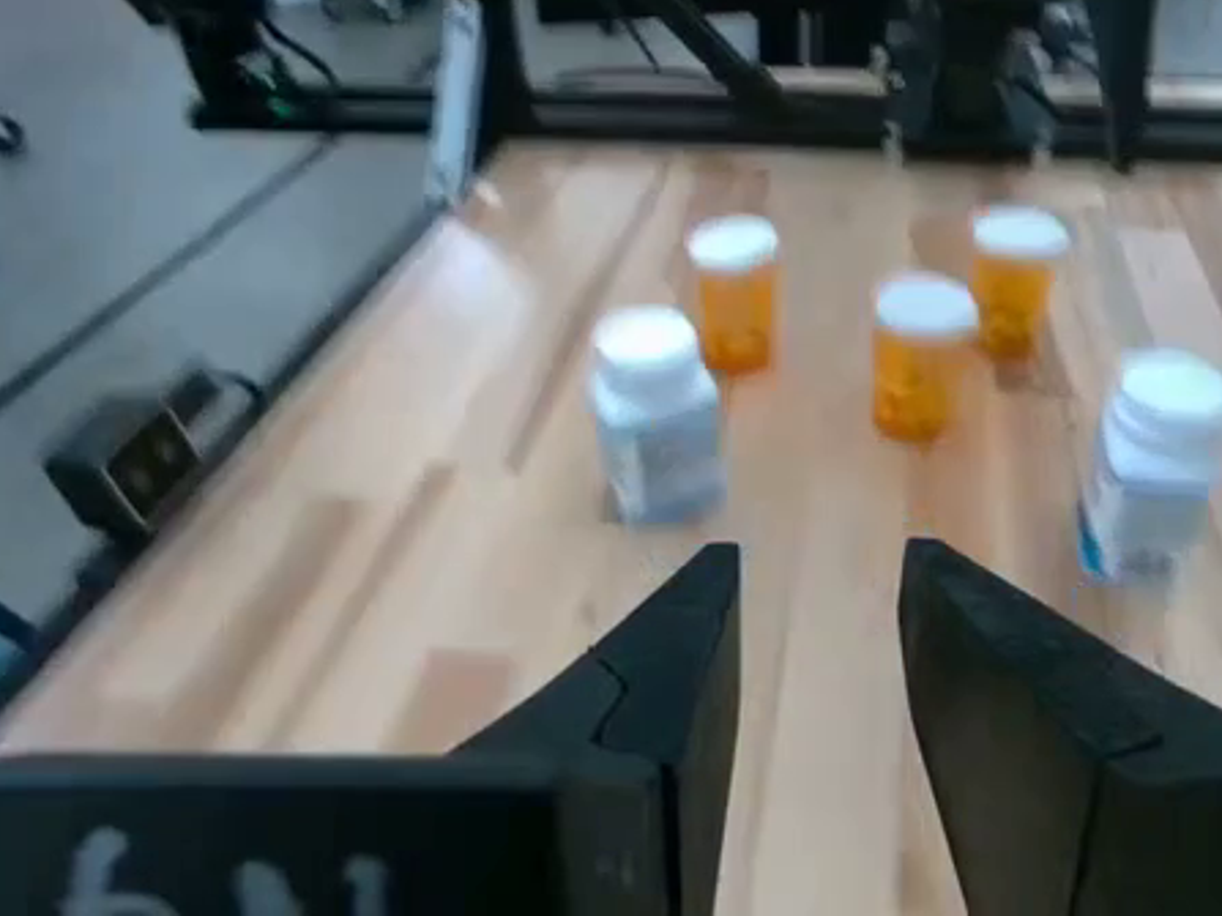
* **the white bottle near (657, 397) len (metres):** 0.091
